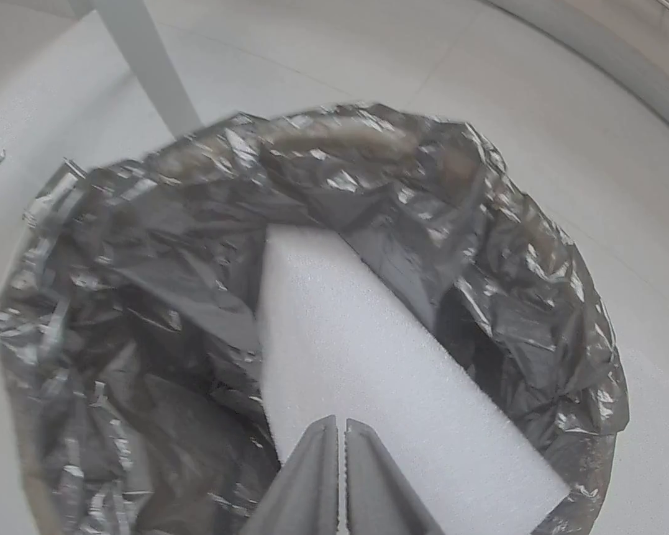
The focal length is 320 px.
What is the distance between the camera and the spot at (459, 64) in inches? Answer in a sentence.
The picture puts the spot at (459, 64) at a depth of 18.4 inches.
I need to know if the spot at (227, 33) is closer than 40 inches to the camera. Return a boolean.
True
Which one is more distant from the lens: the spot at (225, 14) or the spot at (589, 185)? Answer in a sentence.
Of the two, the spot at (225, 14) and the spot at (589, 185), the farther is the spot at (225, 14).
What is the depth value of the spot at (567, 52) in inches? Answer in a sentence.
From the lens, the spot at (567, 52) is about 20.0 inches away.
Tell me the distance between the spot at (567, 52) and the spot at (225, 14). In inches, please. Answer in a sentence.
From the spot at (567, 52) to the spot at (225, 14) it is 28.0 inches.
